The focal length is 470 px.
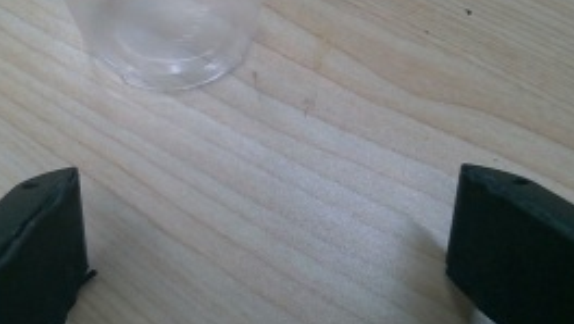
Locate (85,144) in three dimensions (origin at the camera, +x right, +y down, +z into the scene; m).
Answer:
(-0.050, -0.004, 0.111)

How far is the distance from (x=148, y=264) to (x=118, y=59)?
54 millimetres

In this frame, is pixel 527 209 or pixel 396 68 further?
pixel 396 68

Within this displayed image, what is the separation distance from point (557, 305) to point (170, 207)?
0.074 m

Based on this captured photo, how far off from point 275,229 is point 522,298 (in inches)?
1.94

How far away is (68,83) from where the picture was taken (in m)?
0.119

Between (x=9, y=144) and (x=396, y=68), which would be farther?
(x=396, y=68)

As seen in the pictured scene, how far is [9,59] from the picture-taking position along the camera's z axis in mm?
121

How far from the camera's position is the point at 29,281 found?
63 mm

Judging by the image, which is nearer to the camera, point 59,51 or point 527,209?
point 527,209

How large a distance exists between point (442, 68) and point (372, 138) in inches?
1.23

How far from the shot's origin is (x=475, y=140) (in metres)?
0.124

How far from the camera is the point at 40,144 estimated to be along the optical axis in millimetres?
110

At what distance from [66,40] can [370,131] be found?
87 mm

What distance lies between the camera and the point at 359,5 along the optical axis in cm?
14.3

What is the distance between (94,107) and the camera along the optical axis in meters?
0.116

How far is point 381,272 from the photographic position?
0.105 m

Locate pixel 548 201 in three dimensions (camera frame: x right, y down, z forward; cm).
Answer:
(3.9, 0.6, 7.6)

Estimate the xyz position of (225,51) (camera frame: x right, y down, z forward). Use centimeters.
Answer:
(-1.6, -2.9, 12.1)

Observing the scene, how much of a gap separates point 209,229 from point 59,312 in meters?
0.038

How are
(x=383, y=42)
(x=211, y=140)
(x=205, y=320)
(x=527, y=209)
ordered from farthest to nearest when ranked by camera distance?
1. (x=383, y=42)
2. (x=211, y=140)
3. (x=205, y=320)
4. (x=527, y=209)

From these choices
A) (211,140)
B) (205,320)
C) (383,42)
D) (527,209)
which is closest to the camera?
(527,209)

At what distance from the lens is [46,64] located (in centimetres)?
12.1
